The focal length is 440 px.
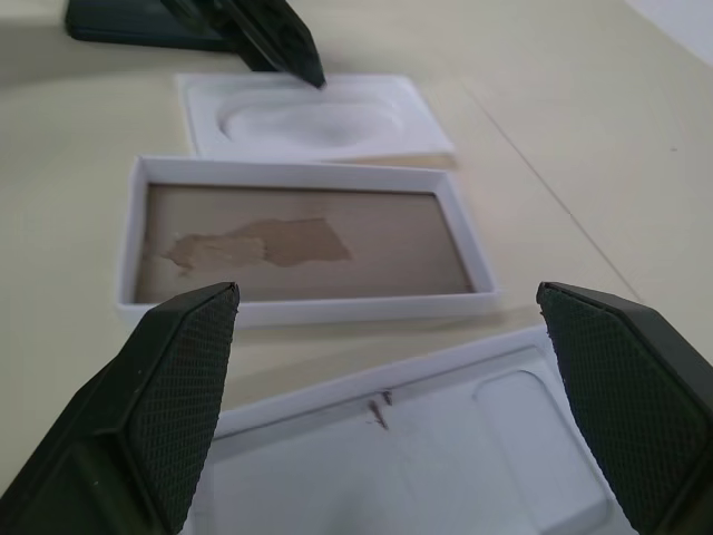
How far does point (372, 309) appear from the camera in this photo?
220mm

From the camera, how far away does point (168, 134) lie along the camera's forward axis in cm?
28.0

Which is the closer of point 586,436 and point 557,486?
point 586,436

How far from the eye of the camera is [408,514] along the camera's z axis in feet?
0.566

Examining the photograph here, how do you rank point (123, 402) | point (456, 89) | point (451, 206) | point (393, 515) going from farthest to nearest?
point (456, 89)
point (451, 206)
point (393, 515)
point (123, 402)

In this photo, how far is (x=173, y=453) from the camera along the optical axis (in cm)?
6.6

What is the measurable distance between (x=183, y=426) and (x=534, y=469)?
0.173 meters

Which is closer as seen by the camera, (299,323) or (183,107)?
(299,323)

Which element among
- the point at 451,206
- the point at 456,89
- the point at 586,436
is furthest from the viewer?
the point at 456,89

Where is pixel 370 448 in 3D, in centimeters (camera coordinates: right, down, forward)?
(0.8, 7.7, 18.5)

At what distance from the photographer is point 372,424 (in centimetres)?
19.1

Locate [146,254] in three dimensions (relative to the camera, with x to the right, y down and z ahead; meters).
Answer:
(-0.104, -0.007, 0.221)

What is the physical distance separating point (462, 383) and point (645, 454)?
0.485ft

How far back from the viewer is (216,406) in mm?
82

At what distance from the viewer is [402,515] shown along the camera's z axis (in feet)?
0.564

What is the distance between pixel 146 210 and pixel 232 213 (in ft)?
0.150

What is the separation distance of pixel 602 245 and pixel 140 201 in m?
0.291

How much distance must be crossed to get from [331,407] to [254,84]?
0.250 meters

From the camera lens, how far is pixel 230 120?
29.9cm

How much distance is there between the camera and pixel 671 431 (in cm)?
6.1

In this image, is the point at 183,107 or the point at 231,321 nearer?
the point at 231,321

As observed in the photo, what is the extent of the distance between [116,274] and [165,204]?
5.8cm

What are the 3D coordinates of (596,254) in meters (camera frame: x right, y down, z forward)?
(0.163, -0.009, 0.288)
